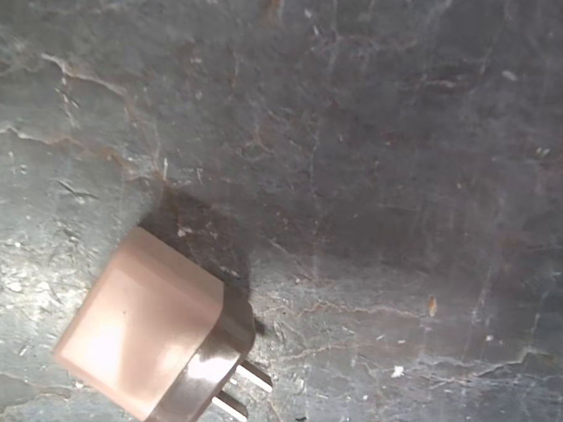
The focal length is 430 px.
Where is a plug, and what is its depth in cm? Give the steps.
Location: (157, 340)
Edge pixels: (90, 291), (230, 381)
Size in pixels = sqrt((230 - 90)^2 + (381 - 291)^2) = 166 px
Real size ≈ 4.5 cm
Distance = focal length * real size / size in pixels = 430 * 4.5 / 166 = 11.7 cm
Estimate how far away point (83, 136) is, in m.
0.125
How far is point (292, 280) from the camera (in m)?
0.140
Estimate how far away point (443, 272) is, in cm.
14.0
